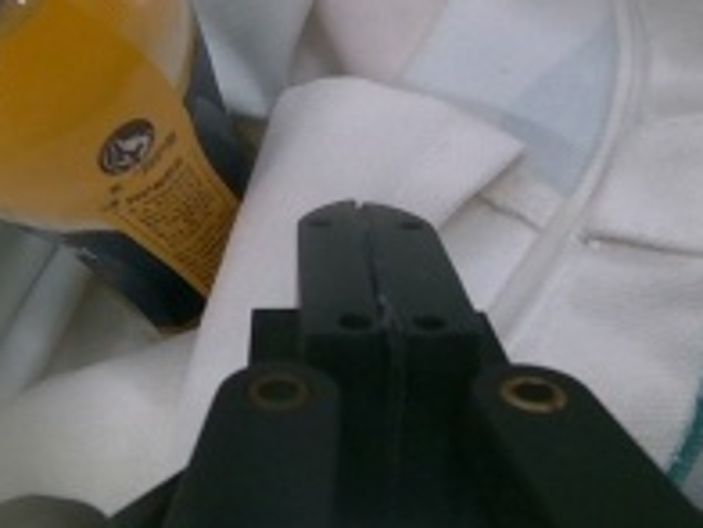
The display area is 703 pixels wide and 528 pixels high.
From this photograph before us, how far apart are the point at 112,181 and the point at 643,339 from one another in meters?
0.094

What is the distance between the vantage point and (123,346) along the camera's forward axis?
22.9cm

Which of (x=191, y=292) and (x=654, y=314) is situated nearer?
(x=654, y=314)

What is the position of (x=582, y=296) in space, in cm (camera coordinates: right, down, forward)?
(4.0, 0.5, 14.0)

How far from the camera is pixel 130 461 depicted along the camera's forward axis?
0.178 meters

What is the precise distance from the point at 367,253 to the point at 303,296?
0.015m

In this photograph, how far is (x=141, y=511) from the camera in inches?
2.67

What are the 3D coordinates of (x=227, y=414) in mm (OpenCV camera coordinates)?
(-11, 13, 68)

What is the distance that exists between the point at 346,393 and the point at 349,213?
0.041 meters

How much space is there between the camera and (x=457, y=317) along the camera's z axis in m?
0.083

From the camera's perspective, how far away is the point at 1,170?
0.408 feet

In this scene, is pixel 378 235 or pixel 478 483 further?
pixel 378 235

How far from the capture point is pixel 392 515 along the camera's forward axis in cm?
8.3

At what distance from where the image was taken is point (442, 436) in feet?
0.268

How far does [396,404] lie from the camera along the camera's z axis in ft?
0.267

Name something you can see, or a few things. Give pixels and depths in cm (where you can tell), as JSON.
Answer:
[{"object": "bottle", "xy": [19, 84], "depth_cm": 11.6}, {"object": "cloth", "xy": [364, 163]}]

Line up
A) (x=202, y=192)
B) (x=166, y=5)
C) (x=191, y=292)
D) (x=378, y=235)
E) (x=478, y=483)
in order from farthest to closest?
(x=191, y=292), (x=202, y=192), (x=166, y=5), (x=378, y=235), (x=478, y=483)
